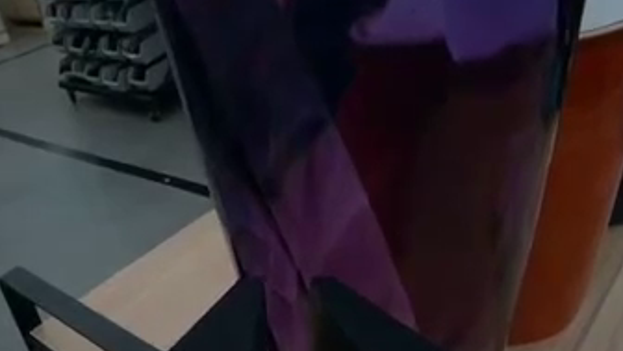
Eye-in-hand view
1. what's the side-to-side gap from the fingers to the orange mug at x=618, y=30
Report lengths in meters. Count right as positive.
0.093
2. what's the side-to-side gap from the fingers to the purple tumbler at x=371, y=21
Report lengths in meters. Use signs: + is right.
0.011
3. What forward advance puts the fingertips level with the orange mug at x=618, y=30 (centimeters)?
7.3
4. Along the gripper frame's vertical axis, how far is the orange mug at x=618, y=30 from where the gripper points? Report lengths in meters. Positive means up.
0.045
